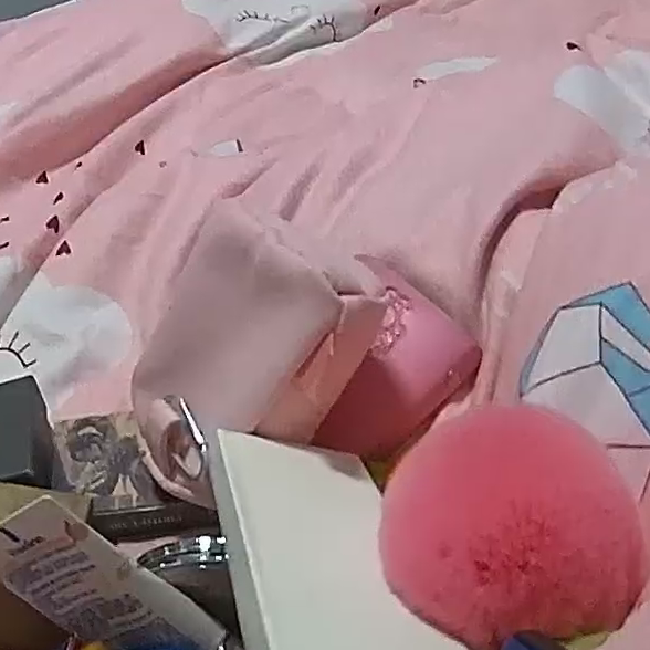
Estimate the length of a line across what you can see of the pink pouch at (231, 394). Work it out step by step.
Real size ≈ 11.6 cm
Opposite edges: (181, 496), (310, 238)
Apparent size = √((310 − 181)² + (496 − 238)²) = 288 px
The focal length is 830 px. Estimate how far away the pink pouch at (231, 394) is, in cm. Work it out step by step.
Depth = focal length × real size ÷ apparent size = 830 × 11.6 ÷ 288 = 33.4 cm
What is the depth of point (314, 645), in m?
0.199
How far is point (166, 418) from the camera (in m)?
0.341
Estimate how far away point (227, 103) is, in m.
0.708
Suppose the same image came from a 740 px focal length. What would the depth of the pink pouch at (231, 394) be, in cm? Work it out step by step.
Depth = focal length × real size ÷ apparent size = 740 × 11.6 ÷ 288 = 29.8 cm
